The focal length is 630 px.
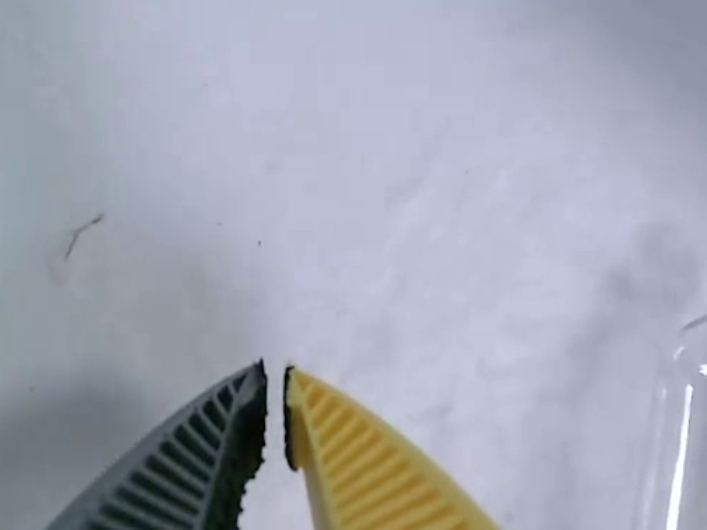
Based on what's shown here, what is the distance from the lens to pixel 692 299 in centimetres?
19.6

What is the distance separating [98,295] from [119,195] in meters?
0.03

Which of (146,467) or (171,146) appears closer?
(146,467)

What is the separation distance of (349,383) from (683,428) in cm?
9.5

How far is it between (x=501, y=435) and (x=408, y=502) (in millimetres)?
82

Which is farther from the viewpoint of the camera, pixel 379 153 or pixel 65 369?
pixel 379 153

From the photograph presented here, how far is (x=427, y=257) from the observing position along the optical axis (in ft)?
0.60

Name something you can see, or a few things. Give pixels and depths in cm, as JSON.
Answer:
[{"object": "table", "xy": [291, 121], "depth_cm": 18.9}]

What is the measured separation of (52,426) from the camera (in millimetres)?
144

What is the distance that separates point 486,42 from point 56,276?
15.3cm

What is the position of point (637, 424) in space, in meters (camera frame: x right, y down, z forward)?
(0.078, 0.044, 0.177)

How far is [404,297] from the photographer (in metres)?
0.18

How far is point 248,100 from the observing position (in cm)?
18.8

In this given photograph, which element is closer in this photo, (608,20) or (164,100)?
(164,100)

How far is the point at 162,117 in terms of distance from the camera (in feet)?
0.59

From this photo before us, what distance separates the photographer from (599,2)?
23.5 centimetres

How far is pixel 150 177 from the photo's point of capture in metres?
0.17

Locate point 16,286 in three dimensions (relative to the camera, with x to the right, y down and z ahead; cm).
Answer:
(-8.4, 0.5, 15.4)
